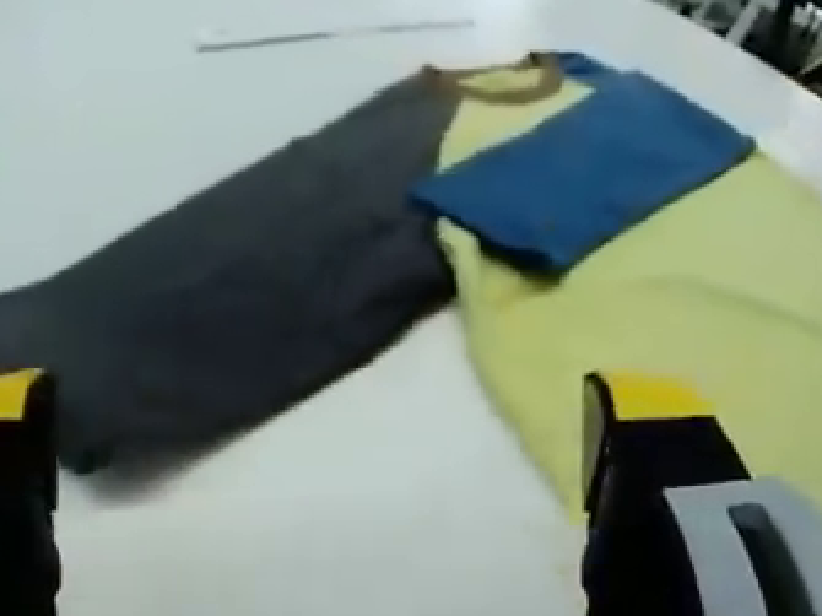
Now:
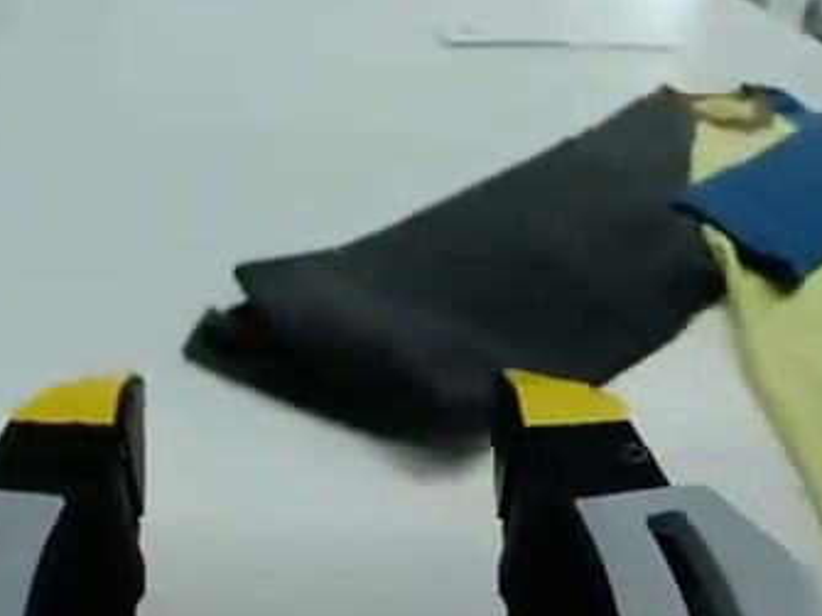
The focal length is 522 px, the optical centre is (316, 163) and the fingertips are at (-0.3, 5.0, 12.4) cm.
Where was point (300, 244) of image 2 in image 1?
[12, 280]
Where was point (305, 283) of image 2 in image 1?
[4, 321]
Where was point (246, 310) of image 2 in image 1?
out of view
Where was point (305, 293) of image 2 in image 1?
[4, 330]
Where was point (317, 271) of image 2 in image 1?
[17, 307]
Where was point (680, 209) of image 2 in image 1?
[417, 205]
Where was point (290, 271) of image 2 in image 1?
out of view
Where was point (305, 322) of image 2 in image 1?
out of view
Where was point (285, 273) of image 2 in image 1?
out of view
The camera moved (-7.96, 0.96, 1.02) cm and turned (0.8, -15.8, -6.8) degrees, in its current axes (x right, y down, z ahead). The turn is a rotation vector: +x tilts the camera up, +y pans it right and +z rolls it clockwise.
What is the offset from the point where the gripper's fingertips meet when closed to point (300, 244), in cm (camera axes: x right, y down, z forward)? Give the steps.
In image 1: (12, 280)
Lens distortion: too large to triangulate
Depth ~ 25.2 cm
Right of the camera = (x - centre x) * depth / focal length = (300 - 316) * 25.2 / 522 = -0.8 cm
Down from the camera = (y - centre y) * depth / focal length = (244 - 163) * 25.2 / 522 = 3.9 cm
From the fingertips = (right, down, depth) - fingertips = (-0.8, 3.9, 25.2) - (-0.3, 5.0, 12.4) = (-0.5, -1.1, 12.8) cm
If I closed now, would that point be between the fingertips? no
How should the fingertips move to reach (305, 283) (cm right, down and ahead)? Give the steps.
In image 1: (4, 321)
Lens distortion: too large to triangulate
Depth ~ 21.3 cm
Right of the camera = (x - centre x) * depth / focal length = (305 - 316) * 21.3 / 522 = -0.4 cm
Down from the camera = (y - centre y) * depth / focal length = (283 - 163) * 21.3 / 522 = 4.9 cm
From the fingertips = (right, down, depth) - fingertips = (-0.4, 4.9, 21.3) - (-0.3, 5.0, 12.4) = (-0.1, -0.1, 8.9) cm
If I closed now, would that point be between the fingertips? no
